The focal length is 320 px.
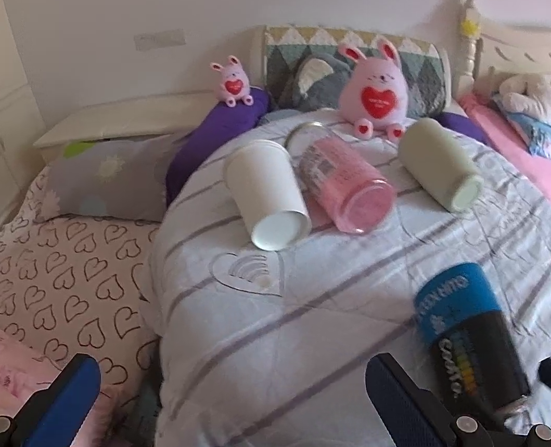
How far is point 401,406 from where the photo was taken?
0.270ft

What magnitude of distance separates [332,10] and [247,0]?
1.124 ft

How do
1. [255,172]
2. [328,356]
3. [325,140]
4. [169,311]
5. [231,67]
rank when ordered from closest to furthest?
[328,356], [169,311], [255,172], [325,140], [231,67]

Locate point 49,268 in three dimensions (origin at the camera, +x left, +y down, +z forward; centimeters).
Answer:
(73.9, 13.0, 85.7)

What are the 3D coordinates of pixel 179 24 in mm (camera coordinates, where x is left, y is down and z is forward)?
(389, -914, 1200)

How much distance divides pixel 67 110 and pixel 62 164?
757mm

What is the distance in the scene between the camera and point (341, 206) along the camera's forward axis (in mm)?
287

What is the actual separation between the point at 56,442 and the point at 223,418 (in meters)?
0.176

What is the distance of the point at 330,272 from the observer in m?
0.279

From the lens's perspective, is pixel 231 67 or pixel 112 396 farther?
pixel 231 67

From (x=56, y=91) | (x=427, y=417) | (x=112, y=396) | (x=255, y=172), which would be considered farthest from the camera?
(x=56, y=91)

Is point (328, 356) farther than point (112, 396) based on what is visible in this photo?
No

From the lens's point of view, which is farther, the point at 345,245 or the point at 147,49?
the point at 147,49

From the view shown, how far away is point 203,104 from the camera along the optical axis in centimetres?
131.0

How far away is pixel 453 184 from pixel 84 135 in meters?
1.417

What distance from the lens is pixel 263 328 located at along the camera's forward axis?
0.780 ft

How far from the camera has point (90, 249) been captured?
91.7cm

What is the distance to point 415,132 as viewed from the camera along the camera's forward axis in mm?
364

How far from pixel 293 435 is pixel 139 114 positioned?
56.73 inches

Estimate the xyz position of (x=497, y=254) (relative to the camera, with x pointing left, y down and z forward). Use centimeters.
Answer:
(-24.9, 2.4, 29.4)

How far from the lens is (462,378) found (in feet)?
0.519

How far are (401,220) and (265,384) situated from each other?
0.228m

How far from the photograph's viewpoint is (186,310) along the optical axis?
0.257 m
